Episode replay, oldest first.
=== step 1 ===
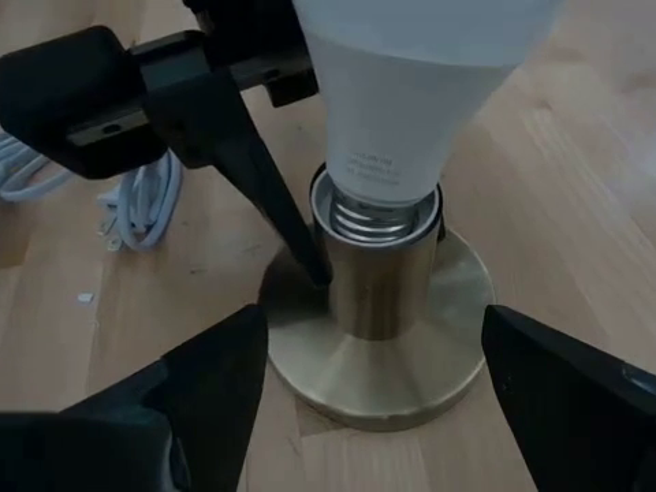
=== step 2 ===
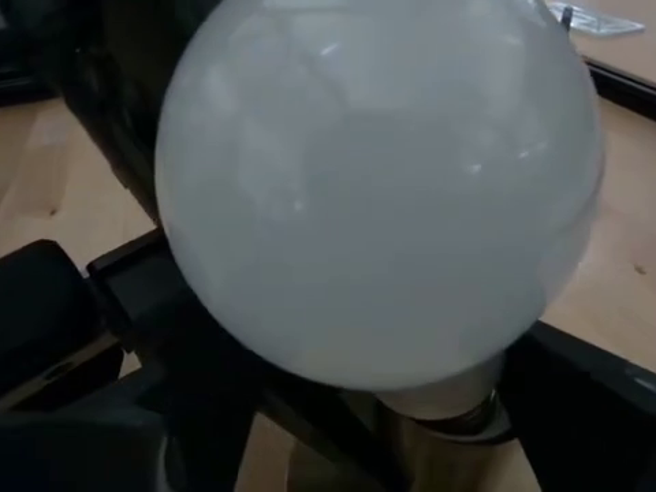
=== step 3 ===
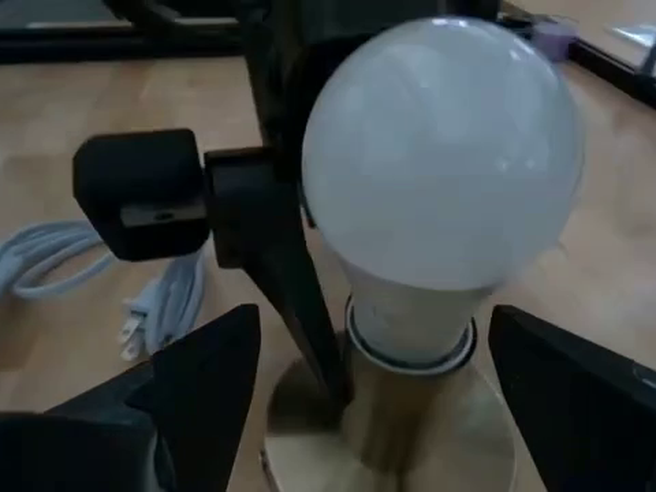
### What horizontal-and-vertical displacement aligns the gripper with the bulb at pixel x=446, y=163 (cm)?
Right by 1.0 centimetres / up by 4.2 centimetres

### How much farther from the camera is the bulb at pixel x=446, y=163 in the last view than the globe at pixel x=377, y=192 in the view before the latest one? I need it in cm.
2.8 centimetres

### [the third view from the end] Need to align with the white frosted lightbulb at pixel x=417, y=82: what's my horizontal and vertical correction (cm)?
Right by 0.7 centimetres / up by 5.5 centimetres

